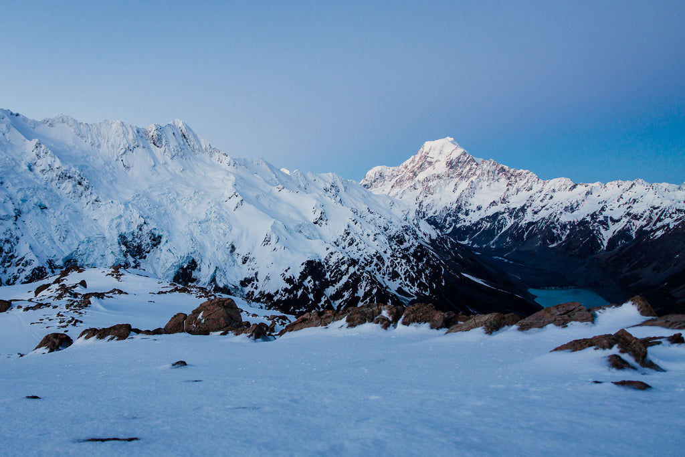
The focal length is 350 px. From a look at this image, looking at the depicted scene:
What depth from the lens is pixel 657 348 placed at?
1337 cm

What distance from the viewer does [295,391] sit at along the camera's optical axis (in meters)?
11.2

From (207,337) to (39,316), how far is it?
22.1 m

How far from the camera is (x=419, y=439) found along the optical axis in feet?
24.0

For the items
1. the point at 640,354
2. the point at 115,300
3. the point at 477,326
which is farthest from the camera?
the point at 115,300

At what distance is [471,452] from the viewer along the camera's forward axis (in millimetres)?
6676

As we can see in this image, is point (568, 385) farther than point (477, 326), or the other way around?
point (477, 326)

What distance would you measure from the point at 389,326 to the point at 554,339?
10949mm

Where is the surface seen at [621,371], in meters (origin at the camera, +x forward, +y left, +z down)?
(11.50, -9.03, 4.62)

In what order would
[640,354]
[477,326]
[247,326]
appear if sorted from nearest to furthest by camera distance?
[640,354], [477,326], [247,326]

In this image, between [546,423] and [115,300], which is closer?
[546,423]

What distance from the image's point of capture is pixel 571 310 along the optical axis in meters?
22.4

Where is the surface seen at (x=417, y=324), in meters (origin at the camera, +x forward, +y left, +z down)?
(24.86, -5.27, 6.75)

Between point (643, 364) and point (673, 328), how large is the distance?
7.28m

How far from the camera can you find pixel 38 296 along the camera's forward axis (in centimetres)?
5038

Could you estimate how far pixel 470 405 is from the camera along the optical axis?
369 inches

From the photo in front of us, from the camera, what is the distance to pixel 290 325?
30.0m

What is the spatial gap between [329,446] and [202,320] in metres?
26.3

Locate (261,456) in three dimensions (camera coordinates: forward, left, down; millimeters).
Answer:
(6527, 1482, 4195)

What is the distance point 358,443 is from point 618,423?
18.8ft

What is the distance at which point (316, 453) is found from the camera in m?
6.74

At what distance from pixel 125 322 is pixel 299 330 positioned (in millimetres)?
18360

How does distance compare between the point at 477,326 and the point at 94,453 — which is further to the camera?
the point at 477,326
